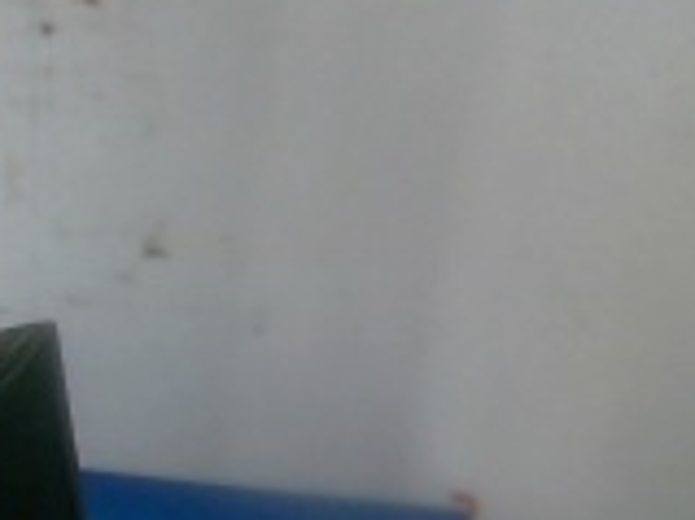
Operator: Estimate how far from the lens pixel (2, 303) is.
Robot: 33.1 cm
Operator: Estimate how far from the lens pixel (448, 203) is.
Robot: 30.7 cm
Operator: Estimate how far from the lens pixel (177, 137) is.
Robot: 31.4 cm
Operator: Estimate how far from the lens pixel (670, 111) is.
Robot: 29.3 cm
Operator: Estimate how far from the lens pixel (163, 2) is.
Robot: 30.7 cm
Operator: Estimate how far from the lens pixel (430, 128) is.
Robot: 30.3 cm
